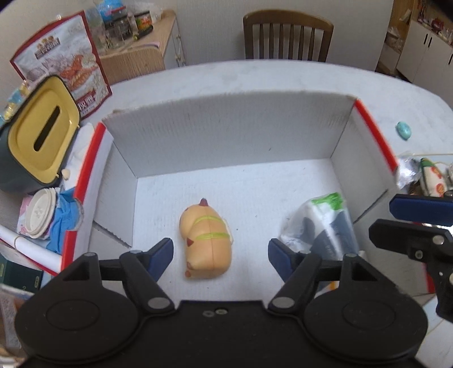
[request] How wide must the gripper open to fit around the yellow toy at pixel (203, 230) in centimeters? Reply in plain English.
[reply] The physical width of the yellow toy at pixel (203, 230) comes out to 4.0 cm.
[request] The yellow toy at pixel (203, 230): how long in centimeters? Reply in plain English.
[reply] At full length, the yellow toy at pixel (203, 230) measures close to 7.8 cm.
